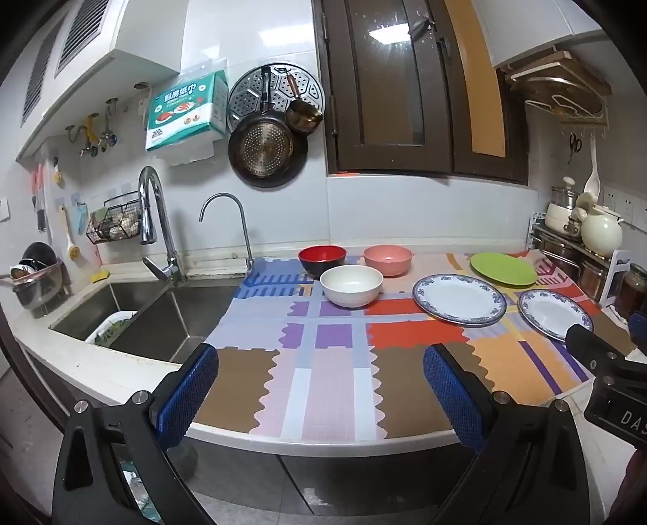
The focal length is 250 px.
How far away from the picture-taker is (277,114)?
0.547 metres

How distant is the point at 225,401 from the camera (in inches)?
11.46

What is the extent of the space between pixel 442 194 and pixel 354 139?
30.2 centimetres

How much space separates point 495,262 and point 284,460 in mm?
735

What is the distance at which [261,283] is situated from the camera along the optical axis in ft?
2.066

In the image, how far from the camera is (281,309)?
1.657 feet

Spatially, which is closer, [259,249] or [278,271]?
[278,271]

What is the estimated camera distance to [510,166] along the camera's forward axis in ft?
2.039

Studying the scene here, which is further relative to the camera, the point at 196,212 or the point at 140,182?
the point at 196,212

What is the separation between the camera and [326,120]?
62.2 cm

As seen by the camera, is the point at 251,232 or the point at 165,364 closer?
the point at 165,364

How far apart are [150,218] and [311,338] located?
0.430 metres

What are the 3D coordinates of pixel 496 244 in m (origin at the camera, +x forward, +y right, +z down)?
(0.669, 0.584, -0.101)

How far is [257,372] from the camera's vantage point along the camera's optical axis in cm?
34.3

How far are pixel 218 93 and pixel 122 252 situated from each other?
743 mm

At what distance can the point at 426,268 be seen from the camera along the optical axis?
0.631 meters

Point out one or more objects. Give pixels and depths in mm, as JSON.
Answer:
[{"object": "sink", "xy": [162, 319], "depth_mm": 630}]

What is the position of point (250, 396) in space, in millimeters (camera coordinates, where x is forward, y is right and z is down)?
(301, -96, 165)
